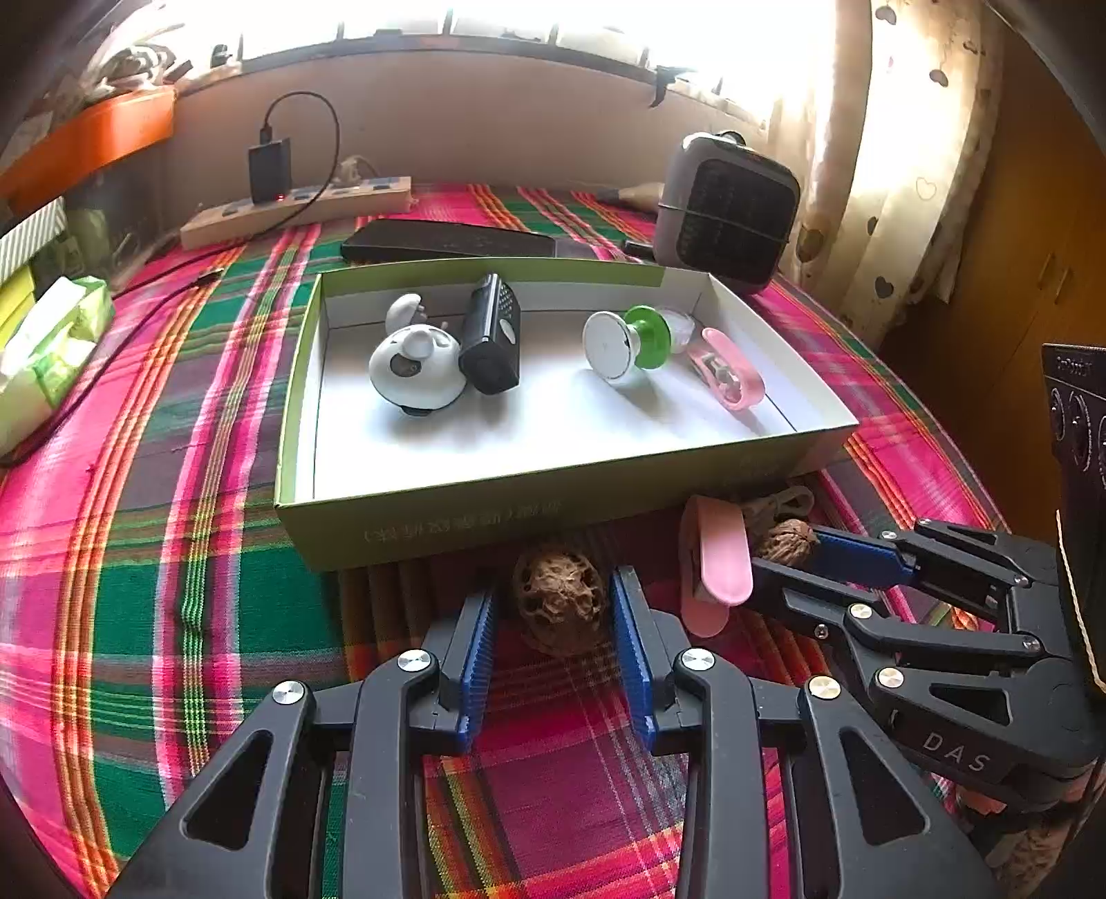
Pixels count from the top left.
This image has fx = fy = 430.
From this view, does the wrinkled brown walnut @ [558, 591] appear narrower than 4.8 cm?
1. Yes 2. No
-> 1
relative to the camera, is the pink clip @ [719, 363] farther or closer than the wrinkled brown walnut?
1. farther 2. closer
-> 1
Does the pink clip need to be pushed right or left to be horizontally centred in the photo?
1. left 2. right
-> 1
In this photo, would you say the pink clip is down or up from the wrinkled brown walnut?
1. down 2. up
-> 2
